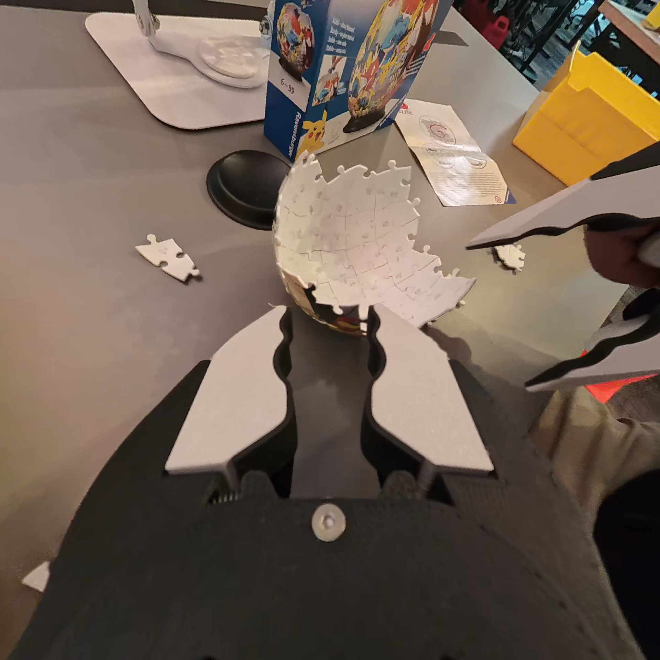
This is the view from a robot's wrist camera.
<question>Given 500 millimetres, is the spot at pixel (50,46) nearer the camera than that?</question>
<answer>Yes.</answer>
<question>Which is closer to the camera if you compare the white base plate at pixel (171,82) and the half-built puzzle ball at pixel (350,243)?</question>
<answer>The half-built puzzle ball.</answer>
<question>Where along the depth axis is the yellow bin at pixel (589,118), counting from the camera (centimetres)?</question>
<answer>40.7 centimetres.</answer>
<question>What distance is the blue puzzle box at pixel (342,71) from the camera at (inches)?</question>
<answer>9.4 inches.</answer>
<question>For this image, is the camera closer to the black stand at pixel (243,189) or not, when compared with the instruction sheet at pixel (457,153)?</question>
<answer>Yes.</answer>
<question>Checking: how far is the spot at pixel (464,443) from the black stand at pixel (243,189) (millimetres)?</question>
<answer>250 millimetres.</answer>
